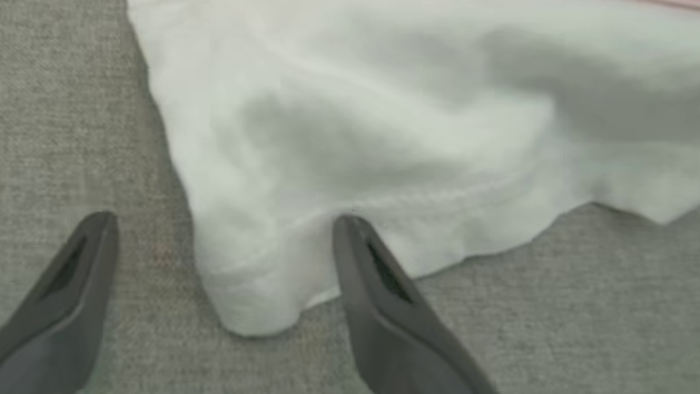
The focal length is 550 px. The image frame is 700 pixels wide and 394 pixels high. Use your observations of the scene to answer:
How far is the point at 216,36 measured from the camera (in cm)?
10.1

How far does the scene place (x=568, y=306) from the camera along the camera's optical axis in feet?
0.421

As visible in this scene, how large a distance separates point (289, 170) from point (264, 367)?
37 mm

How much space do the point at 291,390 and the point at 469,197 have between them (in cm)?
5.1

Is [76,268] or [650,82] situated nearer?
[76,268]

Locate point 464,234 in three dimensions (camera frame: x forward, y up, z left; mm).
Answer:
(120, -8, -22)

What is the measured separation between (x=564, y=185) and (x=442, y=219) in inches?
1.37

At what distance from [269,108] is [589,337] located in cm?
8.3

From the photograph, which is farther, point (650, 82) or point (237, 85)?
point (650, 82)

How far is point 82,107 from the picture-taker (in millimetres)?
107

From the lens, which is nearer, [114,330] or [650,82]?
[114,330]

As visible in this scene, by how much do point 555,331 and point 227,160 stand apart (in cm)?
7.8

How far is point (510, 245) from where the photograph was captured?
0.126m

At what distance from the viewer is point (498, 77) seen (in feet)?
0.381

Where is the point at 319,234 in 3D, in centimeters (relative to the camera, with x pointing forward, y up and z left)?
(10.6, -0.7, 0.6)

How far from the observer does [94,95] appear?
0.357ft

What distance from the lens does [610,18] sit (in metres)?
0.120

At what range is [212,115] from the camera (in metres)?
0.093

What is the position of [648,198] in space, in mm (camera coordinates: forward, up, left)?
(139, 0, -64)

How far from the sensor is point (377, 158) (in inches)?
4.09

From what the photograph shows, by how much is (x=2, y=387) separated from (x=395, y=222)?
0.075 metres
